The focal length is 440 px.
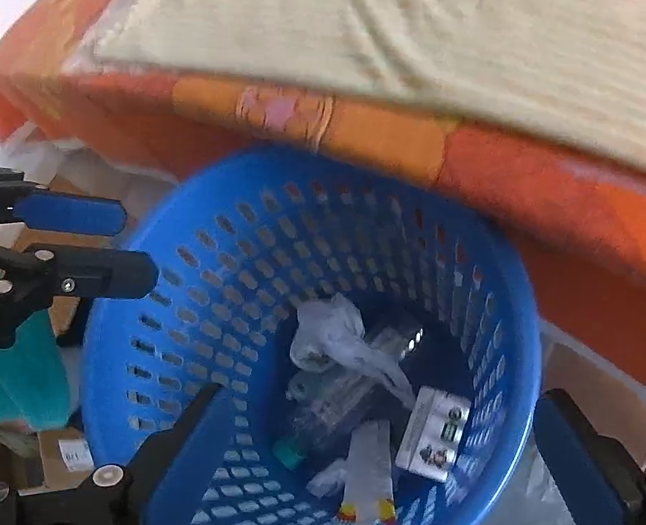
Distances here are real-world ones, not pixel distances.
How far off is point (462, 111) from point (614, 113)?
6.5 cm

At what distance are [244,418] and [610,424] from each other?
0.349 m

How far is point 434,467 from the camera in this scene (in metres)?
0.283

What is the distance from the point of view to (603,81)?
147 millimetres

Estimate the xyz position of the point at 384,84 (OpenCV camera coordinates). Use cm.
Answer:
(2.5, -7.7, 17.8)

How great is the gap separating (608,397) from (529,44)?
1.121 ft

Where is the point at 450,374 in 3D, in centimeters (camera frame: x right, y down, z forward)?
(11.0, 9.9, 36.2)

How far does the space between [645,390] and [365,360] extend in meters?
0.229

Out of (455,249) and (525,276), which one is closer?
(525,276)

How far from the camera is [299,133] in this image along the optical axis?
187 mm

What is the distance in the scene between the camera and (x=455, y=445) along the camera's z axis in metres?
0.285

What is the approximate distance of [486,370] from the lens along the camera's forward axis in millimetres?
259

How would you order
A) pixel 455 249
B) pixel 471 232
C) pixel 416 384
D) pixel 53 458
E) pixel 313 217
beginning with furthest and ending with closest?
pixel 53 458, pixel 416 384, pixel 313 217, pixel 455 249, pixel 471 232

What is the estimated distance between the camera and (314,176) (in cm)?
27.2

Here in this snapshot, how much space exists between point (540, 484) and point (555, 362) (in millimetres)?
122

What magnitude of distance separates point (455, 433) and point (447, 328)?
10.3 cm

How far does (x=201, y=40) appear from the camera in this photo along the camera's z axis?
238mm

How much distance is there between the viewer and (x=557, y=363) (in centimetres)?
37.2

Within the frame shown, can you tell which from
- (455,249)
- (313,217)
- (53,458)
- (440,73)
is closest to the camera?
(440,73)

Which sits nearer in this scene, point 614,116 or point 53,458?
point 614,116

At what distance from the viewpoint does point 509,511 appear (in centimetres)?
33.5

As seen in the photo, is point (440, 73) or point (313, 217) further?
point (313, 217)

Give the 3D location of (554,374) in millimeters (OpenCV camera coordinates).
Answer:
(222, 109, 370)
